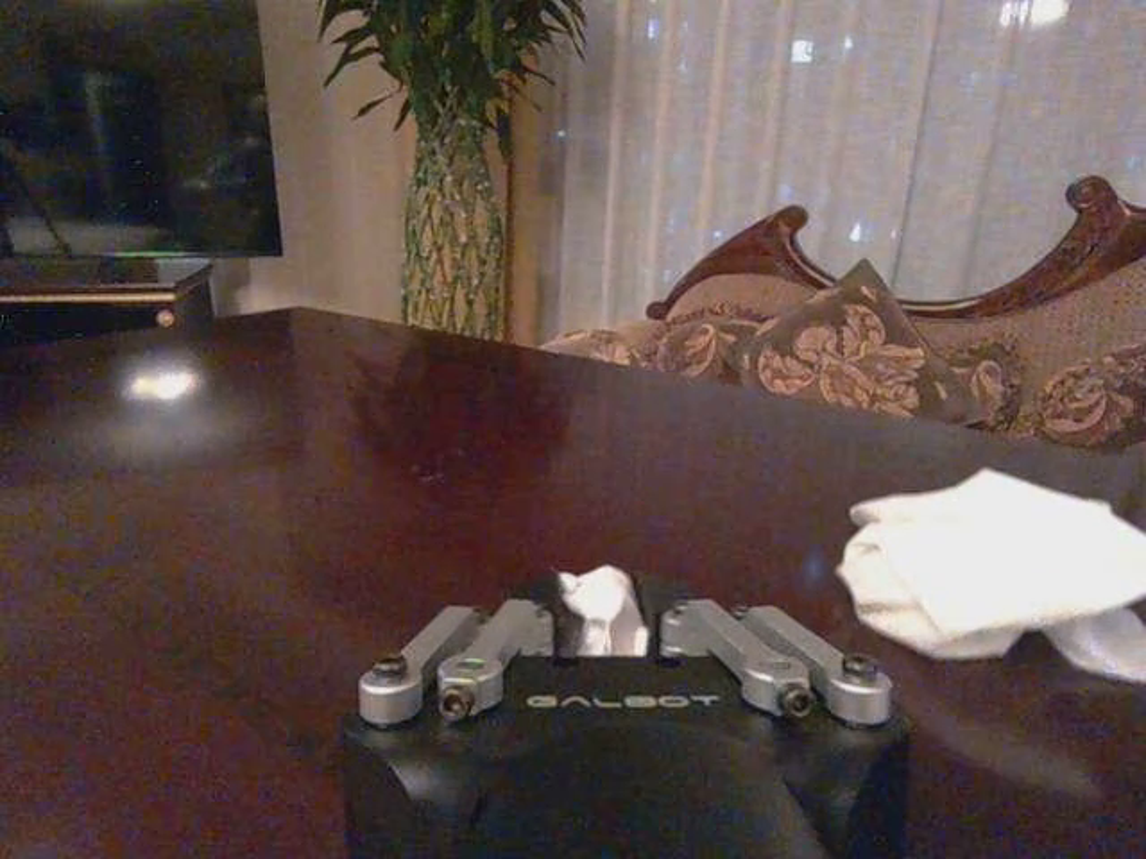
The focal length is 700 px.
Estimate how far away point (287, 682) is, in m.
0.194
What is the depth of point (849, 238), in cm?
215.7
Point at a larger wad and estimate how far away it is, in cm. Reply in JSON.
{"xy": [994, 561], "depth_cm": 20.2}
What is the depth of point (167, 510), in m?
0.288
